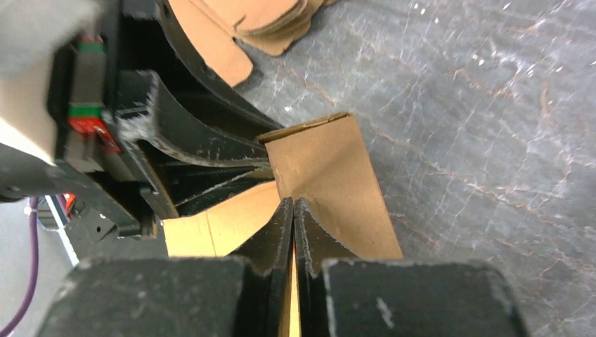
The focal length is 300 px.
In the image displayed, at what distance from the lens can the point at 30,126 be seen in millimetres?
73

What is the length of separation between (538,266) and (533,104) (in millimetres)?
106

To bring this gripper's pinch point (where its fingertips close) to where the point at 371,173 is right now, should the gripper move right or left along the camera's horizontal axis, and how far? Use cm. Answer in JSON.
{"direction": "right", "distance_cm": 3.8}

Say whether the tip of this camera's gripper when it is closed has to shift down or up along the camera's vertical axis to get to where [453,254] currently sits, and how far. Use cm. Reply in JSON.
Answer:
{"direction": "down", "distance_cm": 4.2}

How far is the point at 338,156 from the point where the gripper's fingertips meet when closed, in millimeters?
32

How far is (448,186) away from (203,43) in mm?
260

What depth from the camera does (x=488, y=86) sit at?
0.214 metres

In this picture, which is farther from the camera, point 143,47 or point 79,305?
point 143,47

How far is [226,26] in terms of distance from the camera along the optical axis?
0.960 ft

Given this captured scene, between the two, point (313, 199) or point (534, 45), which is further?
point (534, 45)

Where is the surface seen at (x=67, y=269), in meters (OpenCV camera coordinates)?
(-0.256, 0.112, 0.337)

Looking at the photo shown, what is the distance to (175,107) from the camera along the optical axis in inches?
4.07

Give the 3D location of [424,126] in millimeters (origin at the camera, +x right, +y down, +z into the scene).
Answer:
(96, -33, 226)

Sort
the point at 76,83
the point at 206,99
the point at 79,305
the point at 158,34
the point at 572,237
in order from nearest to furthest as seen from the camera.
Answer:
the point at 79,305 → the point at 76,83 → the point at 158,34 → the point at 206,99 → the point at 572,237

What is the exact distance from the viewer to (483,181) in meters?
0.208

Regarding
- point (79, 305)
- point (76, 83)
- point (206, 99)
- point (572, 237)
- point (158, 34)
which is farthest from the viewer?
point (572, 237)

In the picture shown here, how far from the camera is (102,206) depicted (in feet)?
0.392

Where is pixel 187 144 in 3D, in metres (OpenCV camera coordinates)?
(-0.039, -0.009, 0.109)

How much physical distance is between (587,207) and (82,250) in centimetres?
44.3

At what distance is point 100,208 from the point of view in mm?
121

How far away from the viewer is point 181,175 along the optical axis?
0.150 m

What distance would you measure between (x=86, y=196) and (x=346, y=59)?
0.214 m

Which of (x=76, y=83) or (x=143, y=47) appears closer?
(x=76, y=83)

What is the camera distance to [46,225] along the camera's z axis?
359 millimetres

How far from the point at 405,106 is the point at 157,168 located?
18.6cm

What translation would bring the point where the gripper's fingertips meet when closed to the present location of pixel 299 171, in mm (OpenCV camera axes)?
(3, -16, 4)

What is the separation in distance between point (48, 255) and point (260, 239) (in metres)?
0.388
